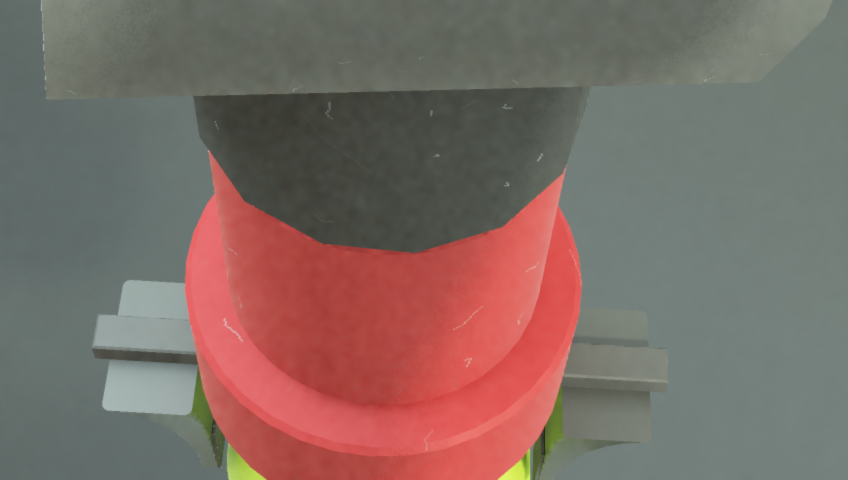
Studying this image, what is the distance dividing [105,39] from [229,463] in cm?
24.2

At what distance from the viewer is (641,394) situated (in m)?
0.342

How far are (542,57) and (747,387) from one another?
1.686ft

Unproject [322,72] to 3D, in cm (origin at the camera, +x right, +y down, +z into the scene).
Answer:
(-1.2, -2.1, 18.3)

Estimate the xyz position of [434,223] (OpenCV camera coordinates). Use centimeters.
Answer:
(0.2, -0.3, 23.3)

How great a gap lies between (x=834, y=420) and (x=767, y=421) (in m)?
0.032

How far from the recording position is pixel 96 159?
2.762 ft

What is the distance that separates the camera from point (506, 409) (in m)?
0.294

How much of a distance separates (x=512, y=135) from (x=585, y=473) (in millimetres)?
551

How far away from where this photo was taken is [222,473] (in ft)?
2.964

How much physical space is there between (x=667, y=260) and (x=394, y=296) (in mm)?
431

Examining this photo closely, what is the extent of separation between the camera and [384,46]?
0.178m

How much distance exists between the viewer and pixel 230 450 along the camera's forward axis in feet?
1.291

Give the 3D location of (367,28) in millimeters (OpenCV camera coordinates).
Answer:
(-7, -25, 173)

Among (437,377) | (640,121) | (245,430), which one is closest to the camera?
(437,377)

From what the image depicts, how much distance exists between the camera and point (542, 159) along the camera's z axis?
0.235 m

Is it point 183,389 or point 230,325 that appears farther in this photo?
point 183,389

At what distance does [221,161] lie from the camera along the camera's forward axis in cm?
24.3

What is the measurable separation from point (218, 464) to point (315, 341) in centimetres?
12.8

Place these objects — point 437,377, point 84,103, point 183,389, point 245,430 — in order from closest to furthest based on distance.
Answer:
point 437,377 → point 245,430 → point 183,389 → point 84,103

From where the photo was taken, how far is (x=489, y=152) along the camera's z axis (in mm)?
221

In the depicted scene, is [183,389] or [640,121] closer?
[183,389]

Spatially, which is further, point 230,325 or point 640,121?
point 640,121
